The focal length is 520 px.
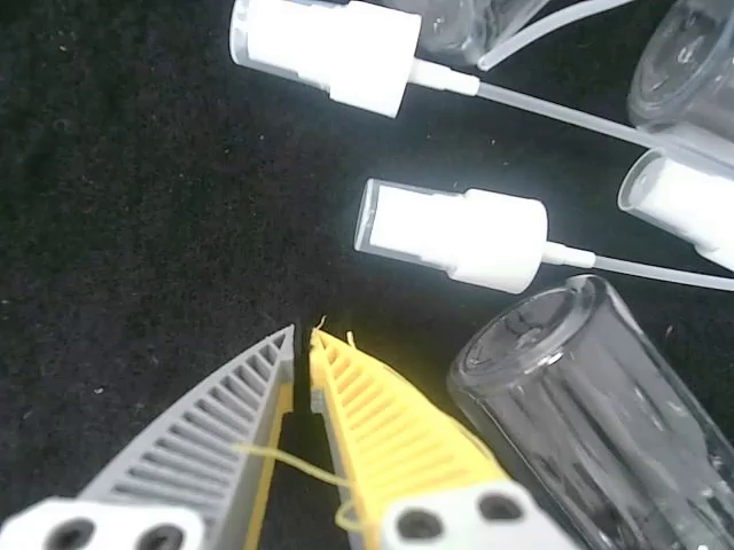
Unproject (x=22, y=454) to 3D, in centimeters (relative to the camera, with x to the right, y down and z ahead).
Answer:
(-8.0, 4.6, 12.7)

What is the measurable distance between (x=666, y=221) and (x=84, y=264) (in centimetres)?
14.7

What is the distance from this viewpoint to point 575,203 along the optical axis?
5.46 inches

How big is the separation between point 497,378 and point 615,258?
57mm

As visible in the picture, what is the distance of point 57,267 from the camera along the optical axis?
0.129 meters

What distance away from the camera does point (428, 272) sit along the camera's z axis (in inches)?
5.35

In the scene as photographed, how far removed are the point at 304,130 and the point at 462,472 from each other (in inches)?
3.57

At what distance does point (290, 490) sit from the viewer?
13.2 cm

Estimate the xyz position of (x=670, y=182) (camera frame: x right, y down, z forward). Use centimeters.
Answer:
(7.9, -2.1, 13.1)

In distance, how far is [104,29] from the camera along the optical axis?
132mm

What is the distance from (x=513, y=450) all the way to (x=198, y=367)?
0.077 m

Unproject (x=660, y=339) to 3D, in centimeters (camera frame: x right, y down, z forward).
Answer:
(8.2, 1.9, 13.9)

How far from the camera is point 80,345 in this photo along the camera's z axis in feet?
0.423

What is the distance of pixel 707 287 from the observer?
5.50 inches

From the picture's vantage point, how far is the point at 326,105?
135 mm

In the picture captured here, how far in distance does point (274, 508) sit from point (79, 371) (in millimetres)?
59

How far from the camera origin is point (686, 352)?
140 mm

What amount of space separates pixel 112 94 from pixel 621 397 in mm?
136
